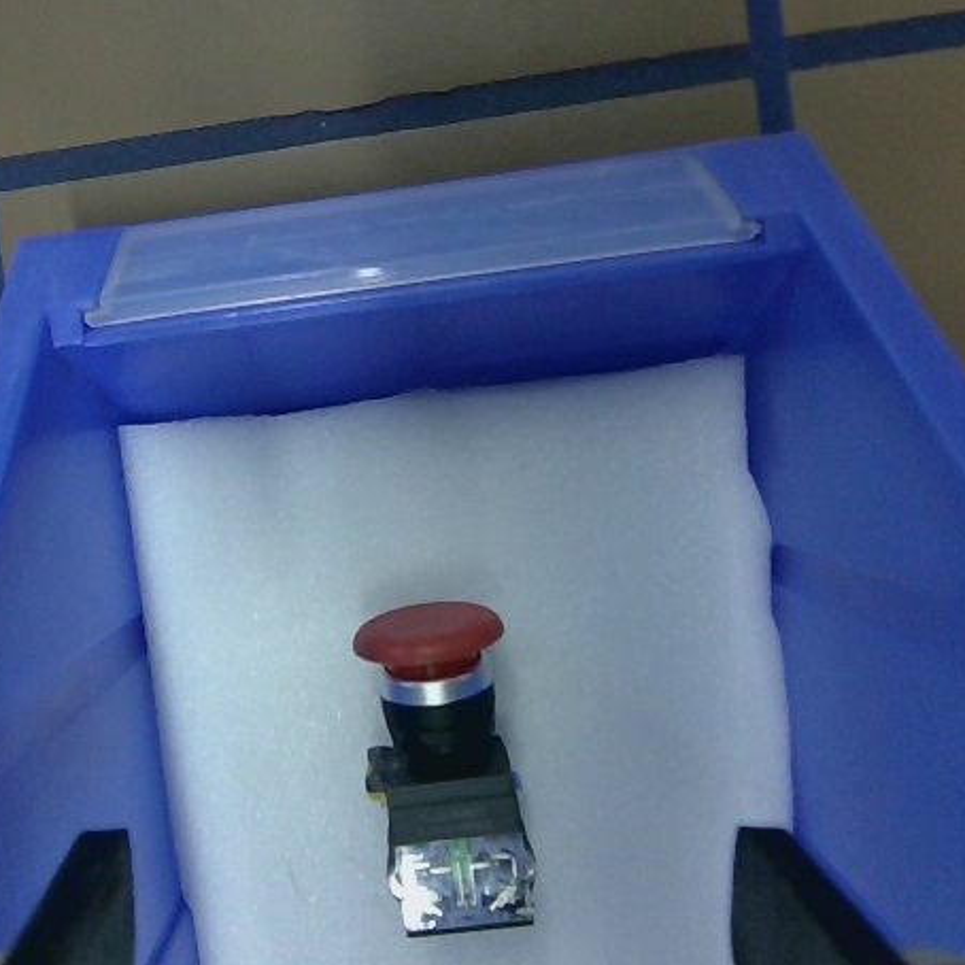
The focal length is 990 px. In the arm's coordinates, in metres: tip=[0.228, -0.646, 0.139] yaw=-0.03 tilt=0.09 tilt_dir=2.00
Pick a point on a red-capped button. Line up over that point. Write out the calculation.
Red-capped button: at (432, 640)
Where the gripper would land: (431, 718)
Offset right in the image ≈ 0.000 m
Offset up in the image ≈ 0.020 m
Image right, in the arm's axes = (cos(yaw), sin(yaw)) = (cos(-0.03), sin(-0.03)) = (1.000, -0.030)
Image up, in the arm's axes = (-sin(yaw), cos(yaw)) = (0.030, 1.000)
Move = offset right · image right + offset up · image up = 0.000 · (1.000, -0.030) + 0.020 · (0.030, 1.000) = (0.001, 0.020) m
Target = tip + move = (0.228, -0.646) + (0.001, 0.020) = (0.229, -0.626) m
Distance to move = √(0.001² + 0.020²) = 0.02002 m
Lined up before moving (within 0.02 m)? 0.02002 ≥ 0.02, so no
